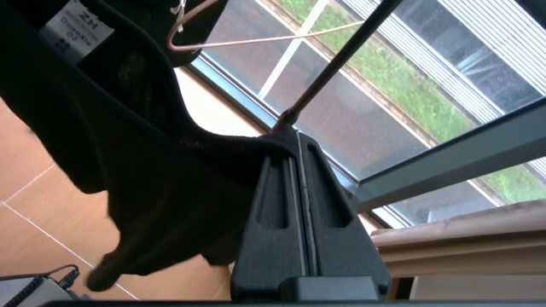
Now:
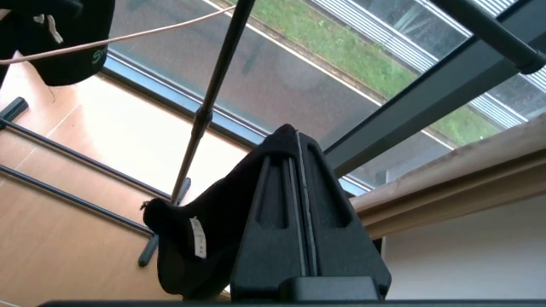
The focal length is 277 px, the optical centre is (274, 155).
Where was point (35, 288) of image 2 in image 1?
[87, 242]
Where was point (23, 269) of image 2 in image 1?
[81, 222]
